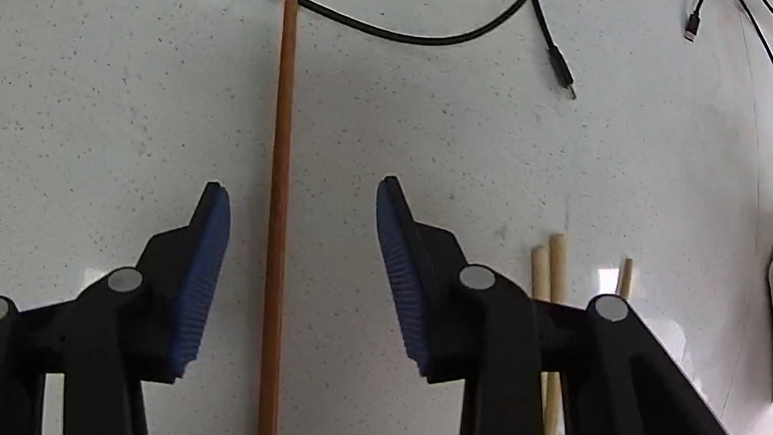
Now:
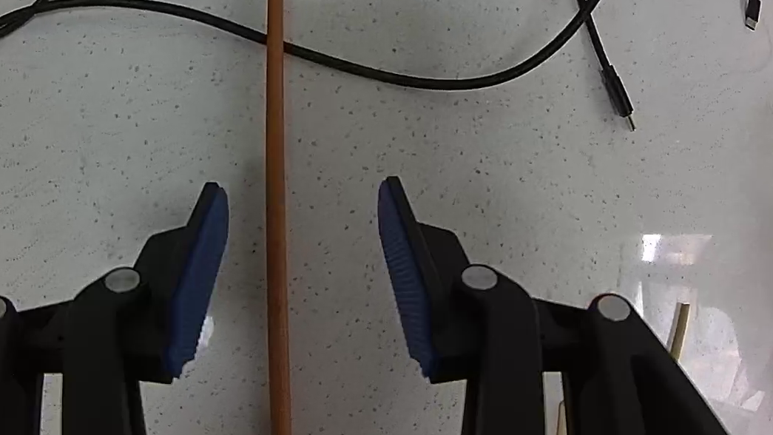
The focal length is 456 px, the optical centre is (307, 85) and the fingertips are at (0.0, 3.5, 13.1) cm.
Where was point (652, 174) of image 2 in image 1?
[594, 141]
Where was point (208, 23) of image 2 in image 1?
out of view
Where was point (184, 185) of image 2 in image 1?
[212, 96]
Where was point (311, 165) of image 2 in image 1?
[313, 91]
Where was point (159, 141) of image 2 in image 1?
[193, 62]
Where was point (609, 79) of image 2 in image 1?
[554, 57]
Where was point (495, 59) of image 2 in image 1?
[460, 27]
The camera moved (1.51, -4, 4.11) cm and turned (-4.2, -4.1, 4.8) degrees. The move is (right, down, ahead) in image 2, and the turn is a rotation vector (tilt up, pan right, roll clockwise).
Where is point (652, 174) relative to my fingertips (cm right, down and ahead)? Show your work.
In image 1: (594, 141)
Lens distortion: too large to triangulate
Depth by eye ≈ 16.1 cm
Right of the camera ≈ 15.8 cm
Down from the camera ≈ 4.1 cm
From the fingertips = (right, down, depth) − fingertips = (15.8, 4.1, 16.1) − (0.0, 3.5, 13.1) = (15.8, 0.6, 3.0) cm
Would the fingertips close on that exact spot? no
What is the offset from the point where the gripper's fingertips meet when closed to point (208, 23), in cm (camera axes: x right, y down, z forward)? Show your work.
In image 1: out of view, so can't triangulate
Depth by eye ≈ 15.8 cm
Right of the camera = (x − centre x) × depth ÷ focal length = (208 − 307) × 15.8 ÷ 456 = -3.4 cm
Down from the camera = (y − centre y) × depth ÷ focal length = (23 − 85) × 15.8 ÷ 456 = -2.1 cm
From the fingertips = (right, down, depth) − fingertips = (-3.4, -2.1, 15.8) − (0.0, 3.5, 13.1) = (-3.4, -5.6, 2.7) cm
Would the fingertips close on that exact spot? no
